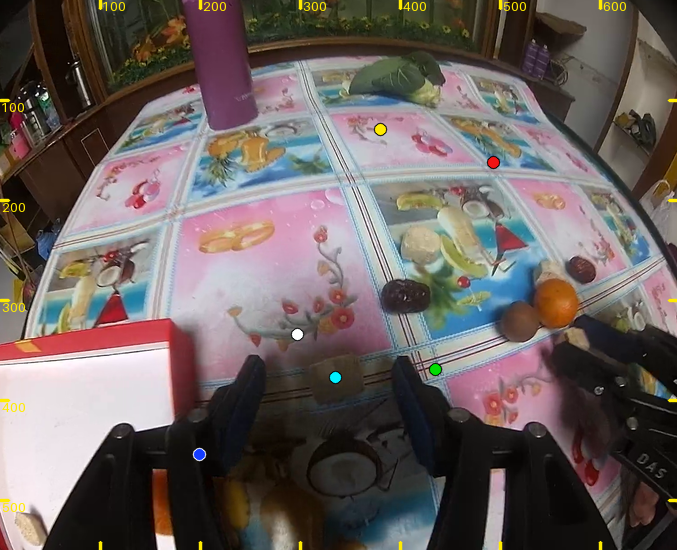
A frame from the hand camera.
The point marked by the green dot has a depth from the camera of 13.0 centimeters.
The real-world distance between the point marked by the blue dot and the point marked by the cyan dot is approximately 6.3 centimeters.
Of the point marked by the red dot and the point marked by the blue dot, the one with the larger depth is the point marked by the red dot.
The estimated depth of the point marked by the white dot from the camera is 14.1 centimeters.
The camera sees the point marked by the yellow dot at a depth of 26.9 centimeters.
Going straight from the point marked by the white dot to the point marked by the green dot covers 7.4 centimeters.
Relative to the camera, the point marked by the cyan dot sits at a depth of 10.9 centimeters.
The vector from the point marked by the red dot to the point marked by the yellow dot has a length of 12.6 centimeters.
